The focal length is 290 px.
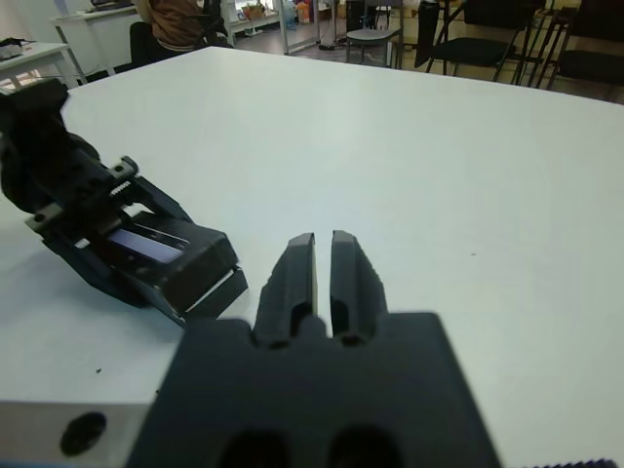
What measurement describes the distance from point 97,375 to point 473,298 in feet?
0.753

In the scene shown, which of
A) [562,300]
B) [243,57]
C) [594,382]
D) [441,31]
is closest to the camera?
[594,382]

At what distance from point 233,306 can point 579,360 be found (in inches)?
7.95

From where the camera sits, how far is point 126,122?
44.1 centimetres

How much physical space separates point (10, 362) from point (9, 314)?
0.046m

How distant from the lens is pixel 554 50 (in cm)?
181.2

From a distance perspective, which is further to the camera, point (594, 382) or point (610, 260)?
point (610, 260)

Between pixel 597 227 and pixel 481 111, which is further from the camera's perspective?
pixel 481 111

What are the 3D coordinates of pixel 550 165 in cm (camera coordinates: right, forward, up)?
(22.7, 28.5, 8.4)

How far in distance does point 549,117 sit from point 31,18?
3771 mm

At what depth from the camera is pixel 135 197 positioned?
0.695 feet

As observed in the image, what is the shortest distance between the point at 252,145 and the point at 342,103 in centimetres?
17.8

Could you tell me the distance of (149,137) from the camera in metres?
0.393

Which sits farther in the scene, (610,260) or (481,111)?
(481,111)

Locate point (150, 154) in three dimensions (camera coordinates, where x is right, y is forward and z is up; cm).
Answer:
(-21.2, 35.7, 11.8)

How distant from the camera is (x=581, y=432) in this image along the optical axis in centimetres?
12.9

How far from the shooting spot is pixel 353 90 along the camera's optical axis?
0.500m

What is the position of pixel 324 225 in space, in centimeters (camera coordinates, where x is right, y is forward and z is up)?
(0.2, 24.1, 2.0)

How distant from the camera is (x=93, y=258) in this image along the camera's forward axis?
185 mm

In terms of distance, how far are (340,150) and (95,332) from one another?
279 millimetres

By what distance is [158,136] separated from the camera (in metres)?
0.394

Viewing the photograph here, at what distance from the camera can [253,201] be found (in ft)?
0.891

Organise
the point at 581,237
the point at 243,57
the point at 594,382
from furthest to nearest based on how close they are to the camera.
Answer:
the point at 243,57
the point at 581,237
the point at 594,382
